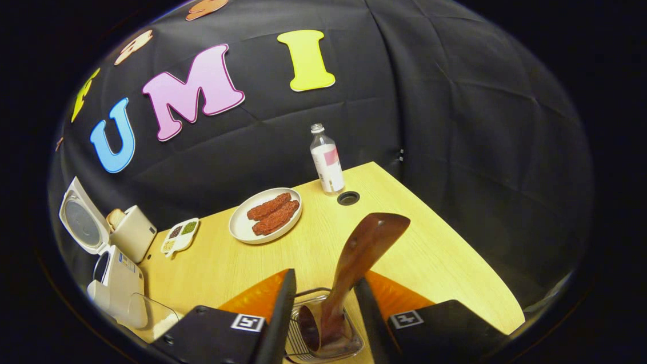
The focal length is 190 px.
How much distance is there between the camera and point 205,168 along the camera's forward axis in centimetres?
54.1

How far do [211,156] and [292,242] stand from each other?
442mm

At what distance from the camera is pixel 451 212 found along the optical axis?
2.103 ft

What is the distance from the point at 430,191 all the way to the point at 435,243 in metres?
0.556

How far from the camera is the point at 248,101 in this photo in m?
0.500

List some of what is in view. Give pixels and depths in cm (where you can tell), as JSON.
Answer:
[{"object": "wooden spoon", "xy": [355, 272], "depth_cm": 9.4}, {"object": "chopstick holder", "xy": [323, 340]}]

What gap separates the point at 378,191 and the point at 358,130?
344 mm

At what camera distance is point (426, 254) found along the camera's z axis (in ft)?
0.757

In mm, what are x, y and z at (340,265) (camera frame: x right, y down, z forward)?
(11, 59, 104)

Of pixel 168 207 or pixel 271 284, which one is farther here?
pixel 168 207

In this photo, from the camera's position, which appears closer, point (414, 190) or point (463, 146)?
point (463, 146)

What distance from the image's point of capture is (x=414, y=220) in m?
0.301

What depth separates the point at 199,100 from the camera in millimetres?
438

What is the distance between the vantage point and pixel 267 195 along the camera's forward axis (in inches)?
19.89

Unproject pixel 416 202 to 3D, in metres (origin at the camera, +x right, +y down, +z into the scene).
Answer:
(0.194, 0.046, 0.343)

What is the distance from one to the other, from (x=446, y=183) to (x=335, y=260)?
0.607m

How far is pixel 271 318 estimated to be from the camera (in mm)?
66

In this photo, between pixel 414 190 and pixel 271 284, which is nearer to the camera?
pixel 271 284
